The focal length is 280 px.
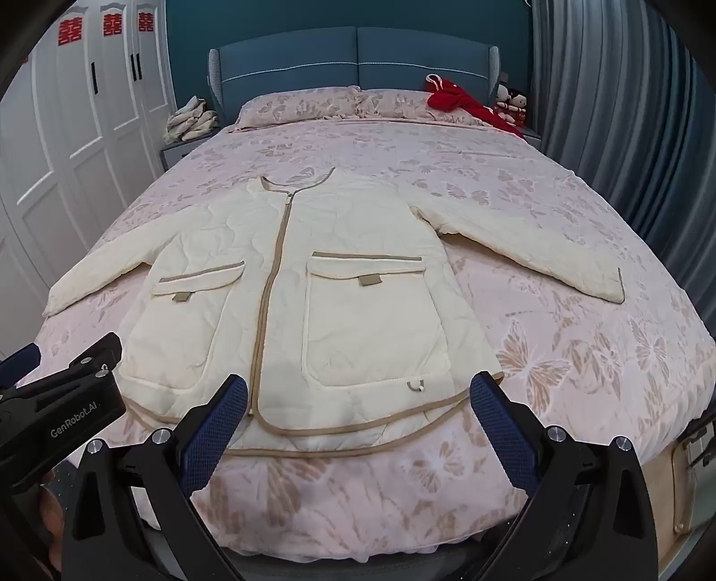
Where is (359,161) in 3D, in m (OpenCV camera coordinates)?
(0.000, -0.403, 0.734)

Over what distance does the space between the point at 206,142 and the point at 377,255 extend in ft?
4.409

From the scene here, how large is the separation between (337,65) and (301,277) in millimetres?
1685

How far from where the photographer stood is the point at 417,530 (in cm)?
18.2

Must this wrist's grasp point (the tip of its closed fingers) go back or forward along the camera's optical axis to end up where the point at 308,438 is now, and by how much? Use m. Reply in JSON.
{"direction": "forward", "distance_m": 0.108}

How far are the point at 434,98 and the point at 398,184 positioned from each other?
1.081 m

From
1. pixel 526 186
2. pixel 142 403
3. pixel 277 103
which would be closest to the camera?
pixel 142 403

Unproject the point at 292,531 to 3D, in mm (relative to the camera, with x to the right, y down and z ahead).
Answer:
(-61, 208, 180)

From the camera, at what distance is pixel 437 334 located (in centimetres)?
29.7

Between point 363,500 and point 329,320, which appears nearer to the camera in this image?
point 363,500

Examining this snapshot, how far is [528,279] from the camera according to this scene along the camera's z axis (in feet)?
1.290

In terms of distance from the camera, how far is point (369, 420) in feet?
0.796

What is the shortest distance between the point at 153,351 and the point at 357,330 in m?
0.260

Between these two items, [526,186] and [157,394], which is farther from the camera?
[526,186]

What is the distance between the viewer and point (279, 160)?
0.777 m

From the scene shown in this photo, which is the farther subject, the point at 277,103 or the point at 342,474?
the point at 277,103

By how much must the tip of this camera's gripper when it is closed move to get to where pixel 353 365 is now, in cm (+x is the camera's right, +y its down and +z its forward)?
(-0.7, 2.8, 14.3)

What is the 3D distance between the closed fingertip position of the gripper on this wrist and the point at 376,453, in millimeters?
150

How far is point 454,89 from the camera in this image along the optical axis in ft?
3.999

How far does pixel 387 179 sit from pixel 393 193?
0.153 m

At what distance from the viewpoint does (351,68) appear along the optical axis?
4.206 ft

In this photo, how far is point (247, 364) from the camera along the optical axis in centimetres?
28.0

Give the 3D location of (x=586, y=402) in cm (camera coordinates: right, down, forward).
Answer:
(28.1, 12.6, 24.0)

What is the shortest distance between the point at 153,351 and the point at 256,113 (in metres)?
1.375

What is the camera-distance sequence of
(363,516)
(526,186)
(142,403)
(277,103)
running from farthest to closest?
(277,103) → (526,186) → (142,403) → (363,516)

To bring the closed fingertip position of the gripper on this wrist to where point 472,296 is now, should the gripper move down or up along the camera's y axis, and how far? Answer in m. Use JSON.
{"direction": "up", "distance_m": 0.042}

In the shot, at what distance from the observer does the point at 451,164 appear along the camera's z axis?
742 millimetres
